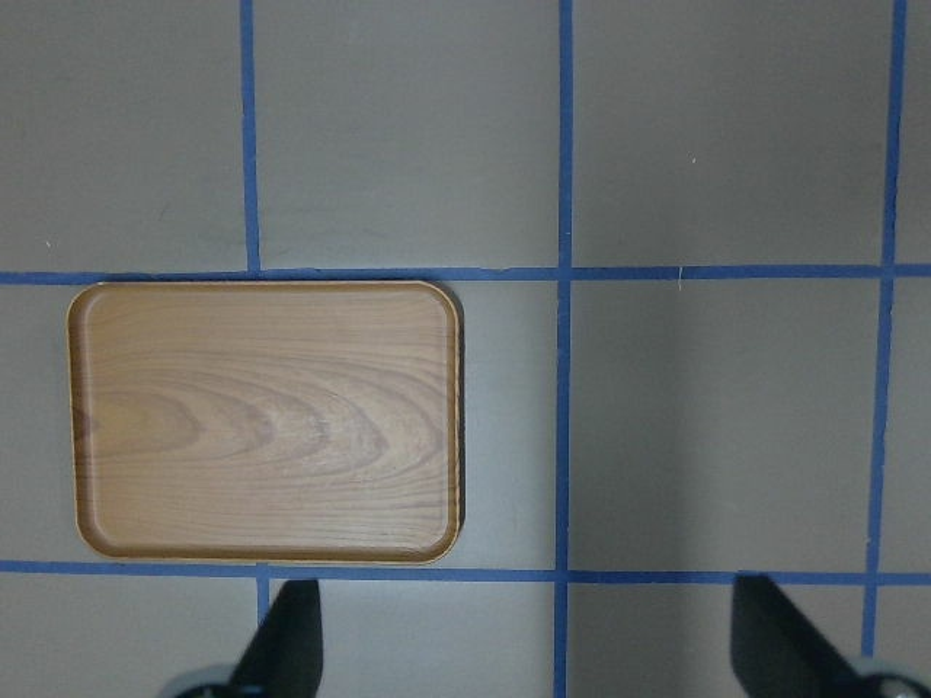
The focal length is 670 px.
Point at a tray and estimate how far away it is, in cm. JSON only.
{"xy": [259, 420], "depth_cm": 53.5}
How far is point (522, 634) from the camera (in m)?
0.541
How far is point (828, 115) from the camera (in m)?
0.498
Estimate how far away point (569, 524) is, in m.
0.532
